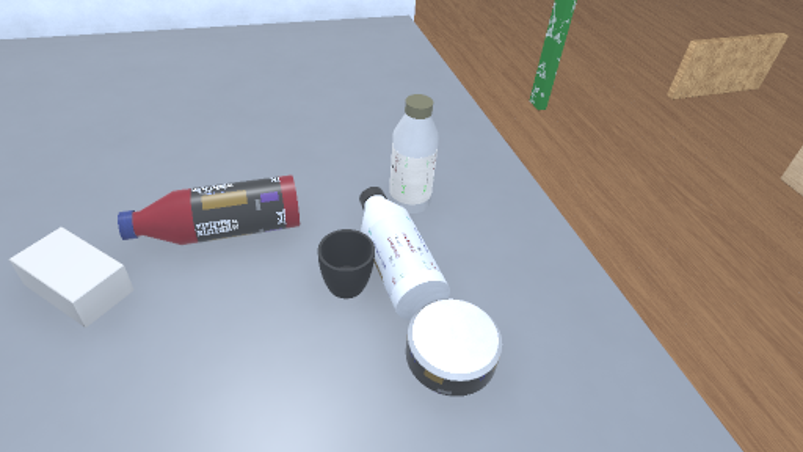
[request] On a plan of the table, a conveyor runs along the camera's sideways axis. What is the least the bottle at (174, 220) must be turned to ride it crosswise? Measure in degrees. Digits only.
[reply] 69
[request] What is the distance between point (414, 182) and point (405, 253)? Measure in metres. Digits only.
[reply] 0.12
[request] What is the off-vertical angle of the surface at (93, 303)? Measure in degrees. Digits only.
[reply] 0
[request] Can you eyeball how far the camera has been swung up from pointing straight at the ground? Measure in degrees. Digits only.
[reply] 46
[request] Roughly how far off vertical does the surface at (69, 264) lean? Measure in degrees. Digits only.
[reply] 90
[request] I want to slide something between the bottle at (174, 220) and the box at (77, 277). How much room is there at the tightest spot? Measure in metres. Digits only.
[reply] 0.03
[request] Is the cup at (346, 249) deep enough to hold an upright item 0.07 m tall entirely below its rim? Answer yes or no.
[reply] No.
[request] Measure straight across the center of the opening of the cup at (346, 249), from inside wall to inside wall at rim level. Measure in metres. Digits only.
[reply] 0.05
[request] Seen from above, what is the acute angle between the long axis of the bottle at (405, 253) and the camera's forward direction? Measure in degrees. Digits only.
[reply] 25
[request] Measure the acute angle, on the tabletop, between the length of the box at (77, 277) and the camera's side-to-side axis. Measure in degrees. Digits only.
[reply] 30
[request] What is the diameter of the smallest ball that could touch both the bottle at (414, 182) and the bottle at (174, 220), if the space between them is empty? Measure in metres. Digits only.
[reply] 0.11
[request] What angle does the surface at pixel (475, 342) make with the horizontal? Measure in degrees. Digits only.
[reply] 0
